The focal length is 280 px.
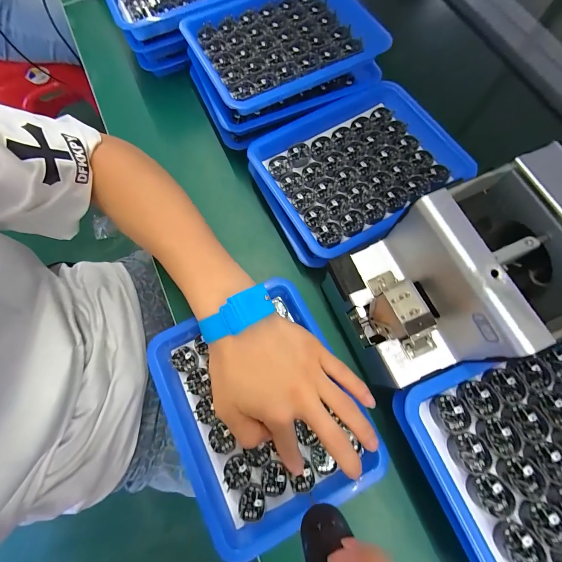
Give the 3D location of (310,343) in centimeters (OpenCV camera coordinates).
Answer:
(2.6, 5.6, 24.8)

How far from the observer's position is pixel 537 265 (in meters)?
0.235

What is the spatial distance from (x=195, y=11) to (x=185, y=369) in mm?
437

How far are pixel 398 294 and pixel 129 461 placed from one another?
42.5 cm

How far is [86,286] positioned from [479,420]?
48.4 cm

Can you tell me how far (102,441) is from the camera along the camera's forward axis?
1.135 ft

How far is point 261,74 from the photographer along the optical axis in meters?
0.341

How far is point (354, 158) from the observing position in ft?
1.124

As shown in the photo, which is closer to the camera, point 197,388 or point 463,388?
point 463,388

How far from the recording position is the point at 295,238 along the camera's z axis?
13.00 inches

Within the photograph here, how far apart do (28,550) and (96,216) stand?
1.103 m

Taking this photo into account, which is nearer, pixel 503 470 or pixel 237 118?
pixel 503 470

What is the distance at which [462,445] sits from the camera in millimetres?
222

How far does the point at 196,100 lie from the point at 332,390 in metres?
0.462

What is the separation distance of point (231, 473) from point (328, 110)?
0.421 m

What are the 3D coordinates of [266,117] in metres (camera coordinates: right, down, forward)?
(-0.019, -0.199, 0.346)

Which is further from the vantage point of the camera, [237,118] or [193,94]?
[193,94]

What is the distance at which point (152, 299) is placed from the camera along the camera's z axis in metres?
0.473

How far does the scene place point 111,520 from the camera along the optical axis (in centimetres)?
89.4

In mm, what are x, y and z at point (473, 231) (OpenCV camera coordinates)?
(133, -34, 199)

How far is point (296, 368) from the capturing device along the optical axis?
9.13 inches

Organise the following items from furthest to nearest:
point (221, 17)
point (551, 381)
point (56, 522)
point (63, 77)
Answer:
point (56, 522) → point (63, 77) → point (221, 17) → point (551, 381)

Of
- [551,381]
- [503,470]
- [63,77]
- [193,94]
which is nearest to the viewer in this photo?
[503,470]
